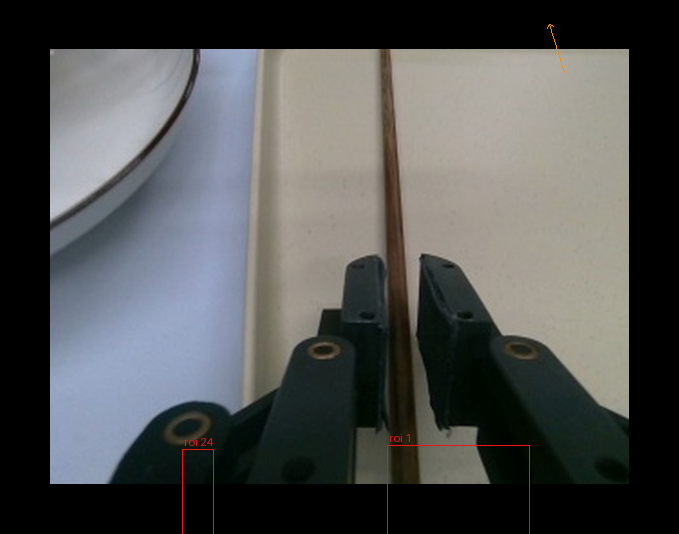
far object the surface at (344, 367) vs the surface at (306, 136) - The surface at (306, 136).
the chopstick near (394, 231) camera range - 5.1 inches.
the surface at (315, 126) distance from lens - 6.2 inches.
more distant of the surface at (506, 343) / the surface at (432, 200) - The surface at (432, 200).
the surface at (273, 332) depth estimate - 4.4 inches.
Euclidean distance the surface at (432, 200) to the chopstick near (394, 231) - 0.9 inches.
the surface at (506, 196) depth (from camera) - 5.6 inches.
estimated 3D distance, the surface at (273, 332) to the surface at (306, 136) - 3.2 inches.
